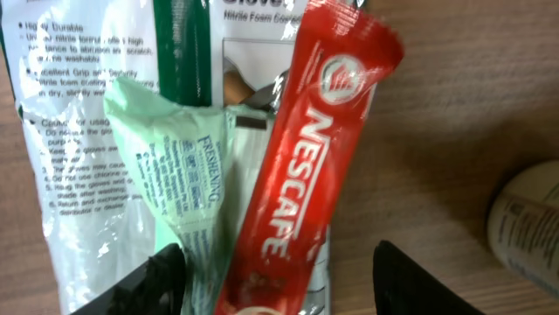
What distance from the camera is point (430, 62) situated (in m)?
0.133

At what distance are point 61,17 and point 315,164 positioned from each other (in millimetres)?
106

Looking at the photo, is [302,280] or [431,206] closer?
[302,280]

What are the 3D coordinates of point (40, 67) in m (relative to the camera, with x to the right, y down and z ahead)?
(-0.089, -0.034, 0.105)

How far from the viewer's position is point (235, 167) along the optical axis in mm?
99

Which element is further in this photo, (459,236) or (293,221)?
(459,236)

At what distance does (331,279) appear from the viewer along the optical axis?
0.155m

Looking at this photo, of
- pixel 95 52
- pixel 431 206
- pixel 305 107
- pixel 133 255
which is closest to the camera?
pixel 305 107

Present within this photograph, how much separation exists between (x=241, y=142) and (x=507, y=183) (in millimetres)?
146

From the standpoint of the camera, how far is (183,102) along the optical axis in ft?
0.376

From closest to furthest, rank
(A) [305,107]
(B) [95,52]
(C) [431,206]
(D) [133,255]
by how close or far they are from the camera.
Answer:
(A) [305,107]
(B) [95,52]
(D) [133,255]
(C) [431,206]

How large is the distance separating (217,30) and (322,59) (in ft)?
0.172

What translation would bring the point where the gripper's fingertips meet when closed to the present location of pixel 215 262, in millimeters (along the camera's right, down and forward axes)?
(-21, 2, 2)

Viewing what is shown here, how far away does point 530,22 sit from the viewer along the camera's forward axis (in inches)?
5.25

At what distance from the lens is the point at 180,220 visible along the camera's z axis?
92 mm

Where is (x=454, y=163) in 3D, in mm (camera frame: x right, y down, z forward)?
(91, 3, 147)

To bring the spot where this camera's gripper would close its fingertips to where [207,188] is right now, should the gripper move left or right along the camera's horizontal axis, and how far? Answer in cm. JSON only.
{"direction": "left", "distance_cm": 2.3}

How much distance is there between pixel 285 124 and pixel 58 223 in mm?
111

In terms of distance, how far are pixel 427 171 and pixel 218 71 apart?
0.114 m

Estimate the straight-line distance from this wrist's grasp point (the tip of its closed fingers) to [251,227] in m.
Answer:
0.016

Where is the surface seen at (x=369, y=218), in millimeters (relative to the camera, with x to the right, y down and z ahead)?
(47, 32, 149)

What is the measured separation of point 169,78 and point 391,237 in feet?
0.442

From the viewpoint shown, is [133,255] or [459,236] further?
[459,236]

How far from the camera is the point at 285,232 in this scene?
0.088 metres

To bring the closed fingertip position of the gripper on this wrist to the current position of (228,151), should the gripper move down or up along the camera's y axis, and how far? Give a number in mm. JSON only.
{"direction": "up", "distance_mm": 36}

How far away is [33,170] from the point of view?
124 mm

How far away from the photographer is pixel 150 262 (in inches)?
3.06
